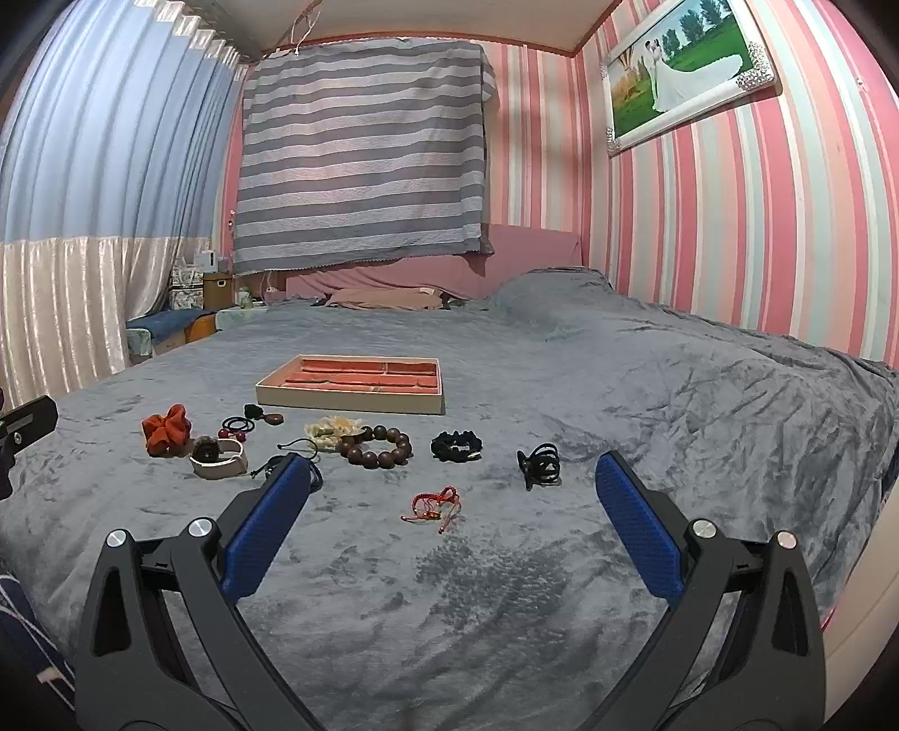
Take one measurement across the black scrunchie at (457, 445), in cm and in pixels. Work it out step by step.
Physical span ~ 6.9 cm
Edge pixels: (430, 446), (482, 446)
Span in the image = 482 - 430 = 52 px
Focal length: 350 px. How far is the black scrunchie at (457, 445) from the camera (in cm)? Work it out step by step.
Depth = focal length * physical span / span in the image = 350 * 6.9 / 52 = 46.4 cm
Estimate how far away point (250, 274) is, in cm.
210.3
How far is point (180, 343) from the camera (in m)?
1.735
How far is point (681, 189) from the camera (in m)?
1.170
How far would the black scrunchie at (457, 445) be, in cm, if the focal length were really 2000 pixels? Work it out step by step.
Depth = focal length * physical span / span in the image = 2000 * 6.9 / 52 = 265.4 cm
